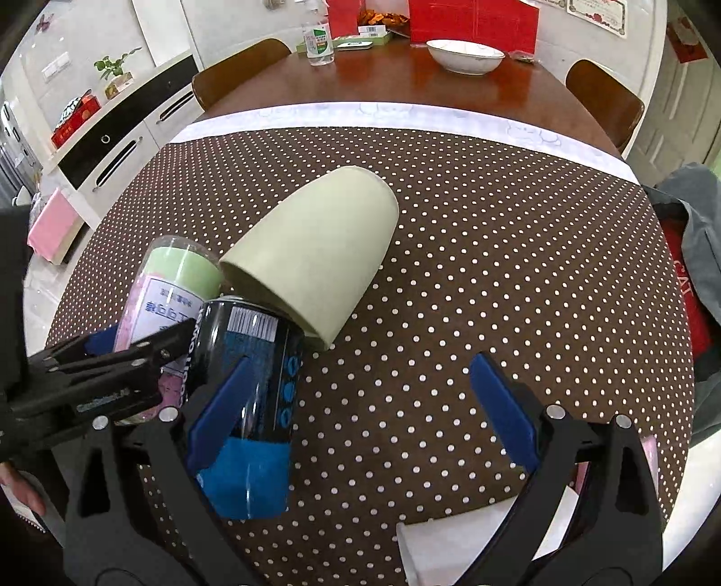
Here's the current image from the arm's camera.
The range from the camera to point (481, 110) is 31.8 centimetres.
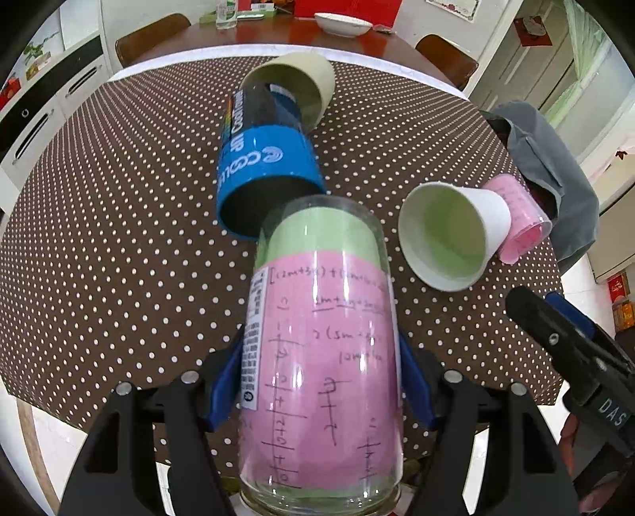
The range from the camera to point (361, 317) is 8.0 centimetres.
